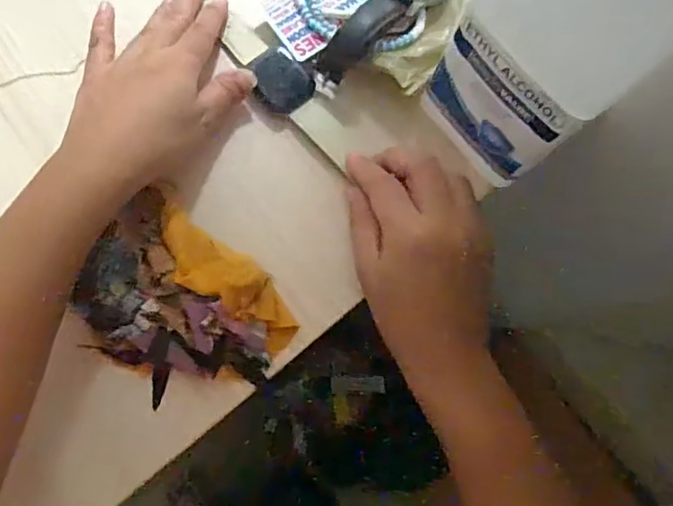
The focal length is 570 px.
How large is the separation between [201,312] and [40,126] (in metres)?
0.17

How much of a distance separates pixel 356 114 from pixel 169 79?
0.12 m

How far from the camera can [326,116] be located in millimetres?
371

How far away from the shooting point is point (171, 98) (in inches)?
12.13

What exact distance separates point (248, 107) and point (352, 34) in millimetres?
81

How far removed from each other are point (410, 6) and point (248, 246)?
0.19 meters

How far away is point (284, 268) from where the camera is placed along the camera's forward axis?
353 millimetres

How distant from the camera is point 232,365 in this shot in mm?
335

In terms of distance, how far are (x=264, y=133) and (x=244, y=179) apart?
0.03 meters

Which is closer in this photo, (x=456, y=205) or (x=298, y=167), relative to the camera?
(x=456, y=205)

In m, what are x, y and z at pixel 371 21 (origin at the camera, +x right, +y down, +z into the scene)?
(0.022, -0.145, 0.351)

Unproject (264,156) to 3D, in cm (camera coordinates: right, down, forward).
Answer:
(-4.7, -6.3, 36.5)

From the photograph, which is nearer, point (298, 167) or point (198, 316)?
point (198, 316)

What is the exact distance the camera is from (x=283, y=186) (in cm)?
36.2

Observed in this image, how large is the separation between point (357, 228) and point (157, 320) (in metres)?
0.13

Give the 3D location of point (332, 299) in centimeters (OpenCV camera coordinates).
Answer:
(-0.3, 2.8, 35.1)

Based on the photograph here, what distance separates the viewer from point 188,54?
329mm

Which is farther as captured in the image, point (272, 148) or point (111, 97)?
point (272, 148)

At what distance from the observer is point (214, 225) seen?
351 millimetres

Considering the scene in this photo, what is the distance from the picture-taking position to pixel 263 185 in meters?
0.36

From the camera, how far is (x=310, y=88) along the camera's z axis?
1.212 feet
